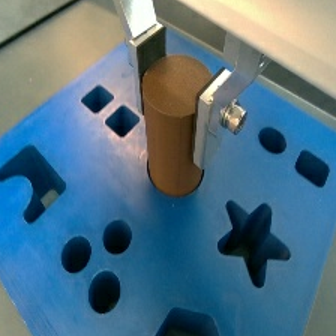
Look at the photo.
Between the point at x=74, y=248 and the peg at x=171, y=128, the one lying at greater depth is the point at x=74, y=248.
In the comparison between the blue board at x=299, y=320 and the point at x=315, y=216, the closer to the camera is the blue board at x=299, y=320.
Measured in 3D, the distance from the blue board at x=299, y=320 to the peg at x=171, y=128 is 11 centimetres.
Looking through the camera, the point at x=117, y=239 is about 17 centimetres away.
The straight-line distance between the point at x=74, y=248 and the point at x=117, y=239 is 3 centimetres.
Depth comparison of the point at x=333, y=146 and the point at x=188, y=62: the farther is the point at x=333, y=146.
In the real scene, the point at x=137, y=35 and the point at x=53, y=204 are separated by 10 centimetres, point to point.
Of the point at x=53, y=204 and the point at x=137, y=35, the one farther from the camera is the point at x=53, y=204.
